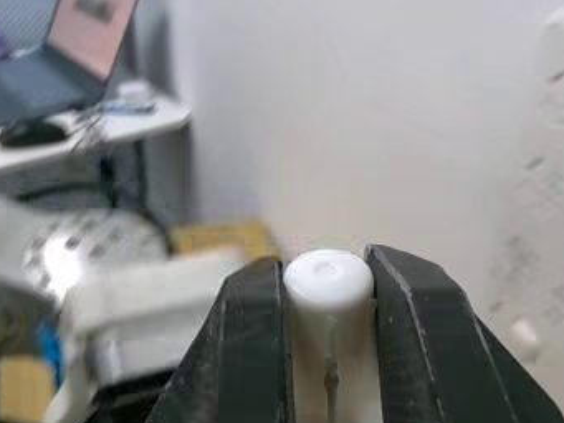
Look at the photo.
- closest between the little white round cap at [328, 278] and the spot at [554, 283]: The little white round cap at [328, 278].
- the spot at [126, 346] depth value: 17.1 cm.
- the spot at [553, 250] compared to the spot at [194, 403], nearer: The spot at [194, 403].
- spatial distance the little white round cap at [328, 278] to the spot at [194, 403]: 3.4 cm.
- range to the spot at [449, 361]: 6.9 cm.
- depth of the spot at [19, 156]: 88.3 cm.
